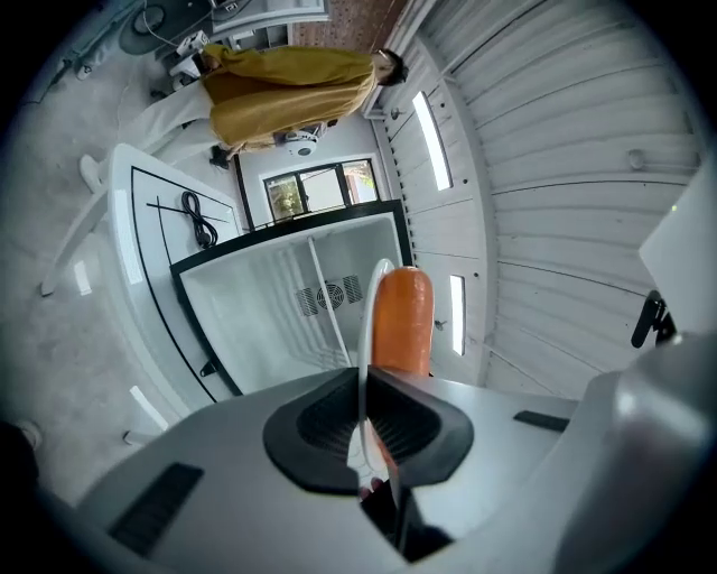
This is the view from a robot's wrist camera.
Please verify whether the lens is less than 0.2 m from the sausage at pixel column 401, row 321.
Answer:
yes
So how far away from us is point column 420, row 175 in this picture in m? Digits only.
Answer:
2.34
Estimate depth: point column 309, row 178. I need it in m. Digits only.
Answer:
2.79
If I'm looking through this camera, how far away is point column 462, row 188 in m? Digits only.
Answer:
1.72
